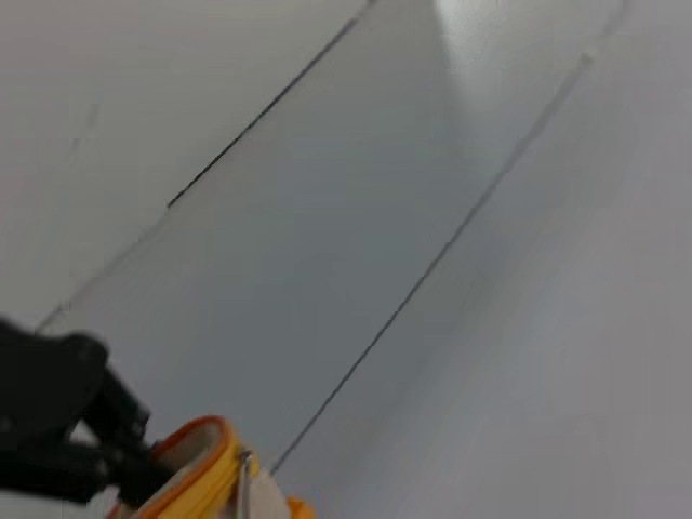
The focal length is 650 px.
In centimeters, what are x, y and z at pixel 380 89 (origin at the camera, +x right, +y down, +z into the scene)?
(3.9, -24.9, 95.1)

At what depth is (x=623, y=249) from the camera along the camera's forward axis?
66.9cm

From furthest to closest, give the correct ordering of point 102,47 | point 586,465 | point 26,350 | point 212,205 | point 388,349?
point 212,205, point 102,47, point 388,349, point 586,465, point 26,350

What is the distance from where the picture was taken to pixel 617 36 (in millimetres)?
876

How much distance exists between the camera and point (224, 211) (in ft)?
2.90

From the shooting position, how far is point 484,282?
69.0 cm

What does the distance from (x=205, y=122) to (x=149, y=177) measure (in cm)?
11.3

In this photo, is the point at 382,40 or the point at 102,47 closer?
the point at 102,47

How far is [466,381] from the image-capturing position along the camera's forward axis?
624 mm

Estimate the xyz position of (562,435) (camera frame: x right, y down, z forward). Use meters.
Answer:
(0.180, 0.150, 0.568)

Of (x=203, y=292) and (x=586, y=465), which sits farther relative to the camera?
(x=203, y=292)

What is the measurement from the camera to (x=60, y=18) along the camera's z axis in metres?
0.74

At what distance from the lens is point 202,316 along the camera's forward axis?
77.5cm

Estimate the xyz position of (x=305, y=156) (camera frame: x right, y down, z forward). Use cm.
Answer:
(-6.6, -14.5, 90.6)

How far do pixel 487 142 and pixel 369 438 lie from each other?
406 mm

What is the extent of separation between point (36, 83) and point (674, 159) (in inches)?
27.98

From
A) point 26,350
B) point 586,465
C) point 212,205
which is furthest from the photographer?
point 212,205

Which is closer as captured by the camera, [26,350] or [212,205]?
[26,350]

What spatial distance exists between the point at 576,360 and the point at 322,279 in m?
0.29

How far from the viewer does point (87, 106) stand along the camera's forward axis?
79.3 centimetres

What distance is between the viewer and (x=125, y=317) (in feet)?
2.66

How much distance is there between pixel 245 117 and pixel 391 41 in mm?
257

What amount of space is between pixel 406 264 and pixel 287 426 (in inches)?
8.71
